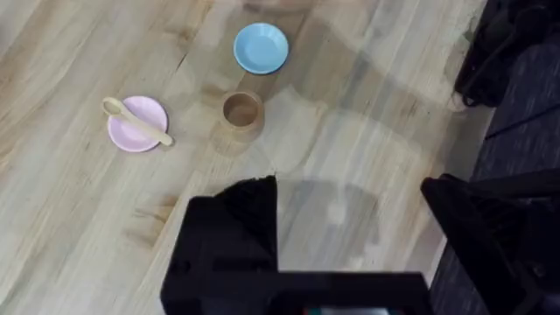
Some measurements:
Operator: If I'm looking through this camera, how far away is pixel (58, 191), in centimeters?
Robot: approximately 42.6 cm
Operator: If I'm looking through this camera, how far away is the brown container seen at (241, 111), in centimeters?
Robot: approximately 42.7 cm
Operator: How much is the distance from the brown container seen at (241, 111) to pixel (207, 183), in centimeters?
Robot: approximately 10.8 cm
Operator: How far off is pixel (102, 223) from whoever took this picture, in centimeters?
Robot: approximately 42.1 cm
Operator: What is the distance between the camera and pixel (207, 183), in centimeters?
Robot: approximately 43.6 cm
Operator: Camera-to-pixel (416, 208) range, in centimeters?
Robot: approximately 44.6 cm
Operator: Compute the depth of pixel (23, 78) in camera coordinates. I need it in centimeters.
Robot: approximately 44.9 cm
Operator: Camera distance of pixel (370, 60), in centimeters?
Robot: approximately 47.7 cm
